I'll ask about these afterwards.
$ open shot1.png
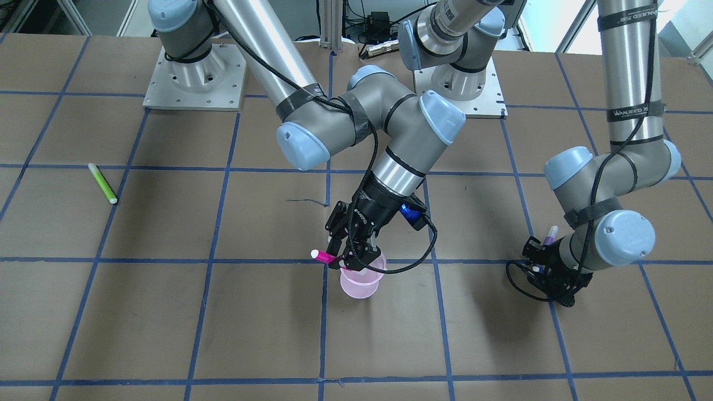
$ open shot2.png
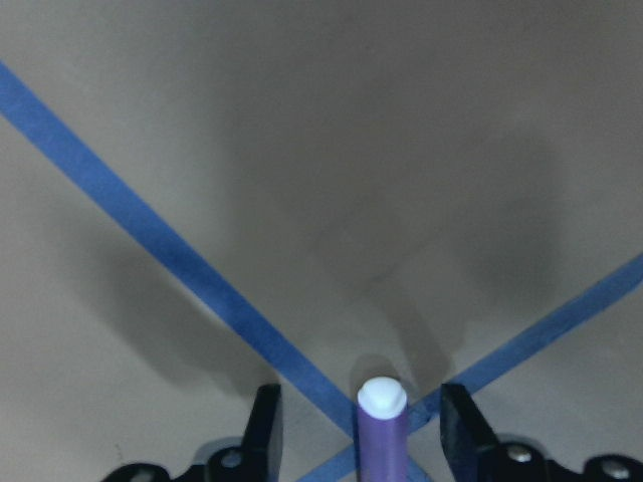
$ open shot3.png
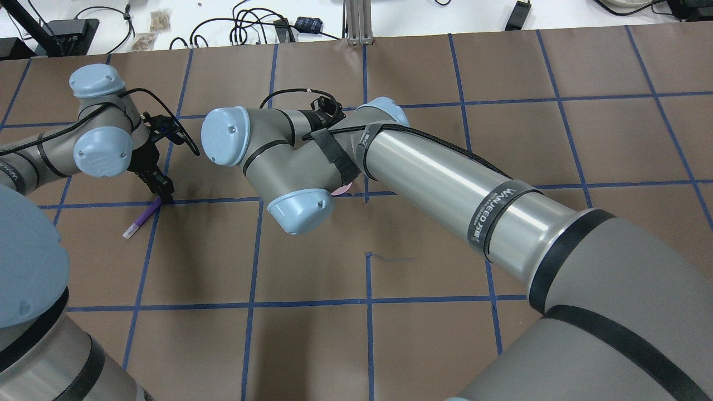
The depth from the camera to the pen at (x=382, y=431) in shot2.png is 140 millimeters.
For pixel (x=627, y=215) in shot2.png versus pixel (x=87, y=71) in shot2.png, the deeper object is pixel (x=627, y=215) in shot2.png.
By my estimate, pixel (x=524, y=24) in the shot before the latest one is 114 millimeters from the camera.
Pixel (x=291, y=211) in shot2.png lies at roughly 129 millimeters from the camera.
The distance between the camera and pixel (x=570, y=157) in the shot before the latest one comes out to 127 millimeters.
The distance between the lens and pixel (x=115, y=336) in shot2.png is 140 millimeters.
